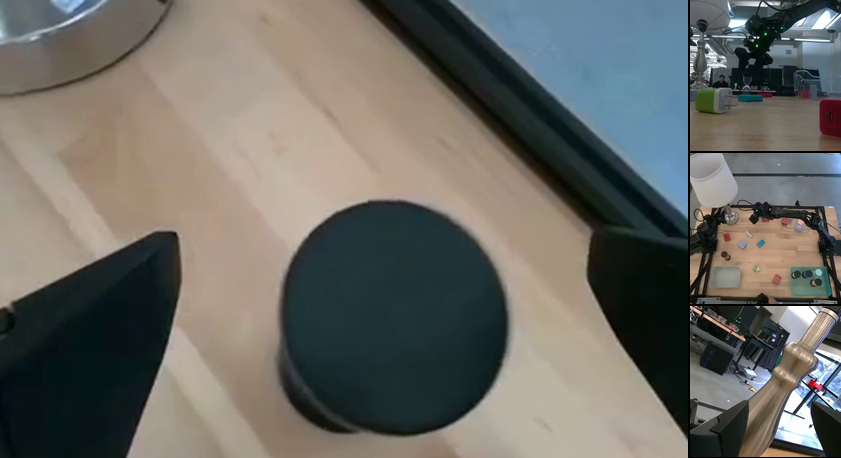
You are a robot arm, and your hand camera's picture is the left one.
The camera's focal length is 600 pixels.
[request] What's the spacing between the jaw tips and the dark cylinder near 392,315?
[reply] 1.6cm.
